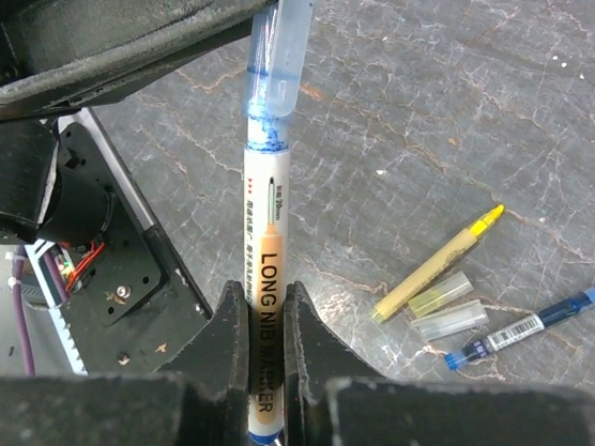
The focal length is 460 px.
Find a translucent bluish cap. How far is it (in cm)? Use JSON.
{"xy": [279, 55], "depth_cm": 9.6}
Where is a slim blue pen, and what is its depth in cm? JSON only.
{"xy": [552, 314], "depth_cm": 25.7}
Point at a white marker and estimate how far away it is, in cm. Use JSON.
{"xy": [263, 237], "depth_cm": 11.4}
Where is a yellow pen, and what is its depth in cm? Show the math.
Position in the image: (439, 263)
Opposite edges: (375, 318), (503, 206)
Apparent size = √((503 − 375)² + (318 − 206)²) = 170 px
Real size ≈ 10.4 cm
Depth = focal length × real size ÷ apparent size = 460 × 10.4 ÷ 170 = 28.1 cm
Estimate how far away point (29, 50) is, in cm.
11.5
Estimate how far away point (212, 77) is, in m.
0.401
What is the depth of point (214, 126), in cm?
38.8
